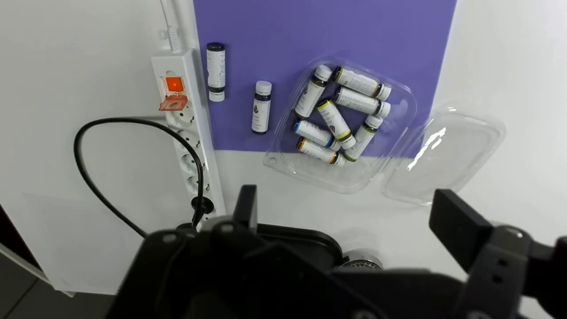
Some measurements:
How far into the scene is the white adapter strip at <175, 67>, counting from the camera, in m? 0.428 m
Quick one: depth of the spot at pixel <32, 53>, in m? 0.477 m
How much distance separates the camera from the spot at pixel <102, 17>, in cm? 44.1 cm
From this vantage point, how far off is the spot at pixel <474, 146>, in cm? 49.7 cm
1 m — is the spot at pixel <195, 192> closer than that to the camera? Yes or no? yes
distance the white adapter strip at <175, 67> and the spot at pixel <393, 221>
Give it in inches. 17.7 in
